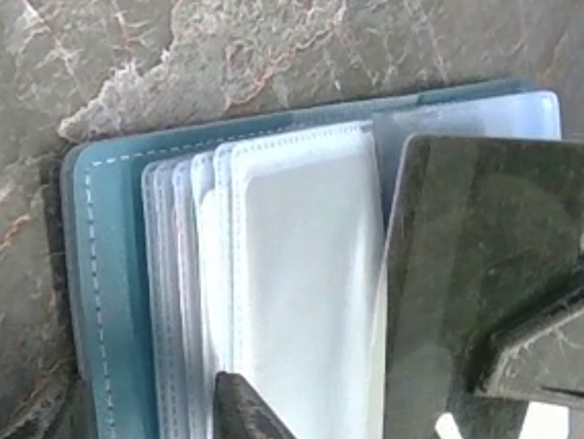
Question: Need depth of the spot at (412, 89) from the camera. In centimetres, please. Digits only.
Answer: 22.2

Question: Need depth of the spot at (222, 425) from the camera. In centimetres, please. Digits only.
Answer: 12.1

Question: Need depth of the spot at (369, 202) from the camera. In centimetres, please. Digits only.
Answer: 18.8

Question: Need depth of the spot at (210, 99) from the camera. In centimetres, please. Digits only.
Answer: 16.8

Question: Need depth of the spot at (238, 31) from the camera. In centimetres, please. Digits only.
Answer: 17.3

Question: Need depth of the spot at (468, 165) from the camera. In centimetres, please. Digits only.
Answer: 19.7

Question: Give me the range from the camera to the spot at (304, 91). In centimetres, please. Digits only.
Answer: 19.0

